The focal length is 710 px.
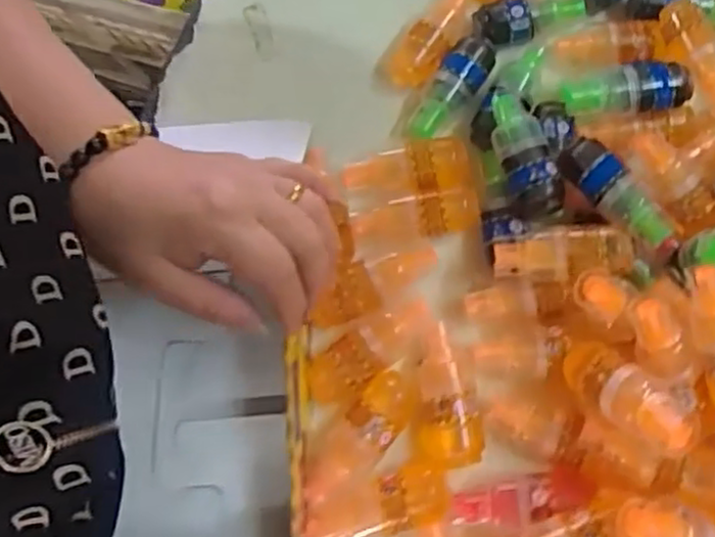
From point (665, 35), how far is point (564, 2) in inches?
2.93

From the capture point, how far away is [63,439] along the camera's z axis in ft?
1.018

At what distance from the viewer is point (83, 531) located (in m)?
0.309

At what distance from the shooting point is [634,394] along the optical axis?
347mm

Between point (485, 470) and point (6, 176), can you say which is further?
point (485, 470)

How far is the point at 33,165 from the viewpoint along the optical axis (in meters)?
0.320

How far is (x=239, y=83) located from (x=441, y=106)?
144mm

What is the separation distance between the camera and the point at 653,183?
1.338 ft

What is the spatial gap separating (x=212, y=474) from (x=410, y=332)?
0.132 meters

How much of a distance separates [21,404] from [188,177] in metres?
0.115

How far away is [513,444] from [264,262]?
0.178 m

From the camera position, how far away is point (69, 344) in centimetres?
32.4

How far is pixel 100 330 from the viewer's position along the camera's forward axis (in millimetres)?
335

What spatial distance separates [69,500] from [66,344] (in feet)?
0.199

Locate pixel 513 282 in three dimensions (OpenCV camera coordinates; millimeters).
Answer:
(94, 8, 416)

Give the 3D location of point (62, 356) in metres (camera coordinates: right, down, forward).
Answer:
(-0.116, 0.033, 0.321)

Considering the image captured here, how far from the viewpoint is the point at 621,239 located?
15.24 inches

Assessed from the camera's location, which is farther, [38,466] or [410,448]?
[410,448]

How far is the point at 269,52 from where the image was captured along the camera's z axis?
1.634 feet

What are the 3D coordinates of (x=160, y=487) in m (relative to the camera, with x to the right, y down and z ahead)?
(-0.103, 0.116, 0.438)

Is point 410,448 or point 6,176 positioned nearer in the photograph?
point 6,176
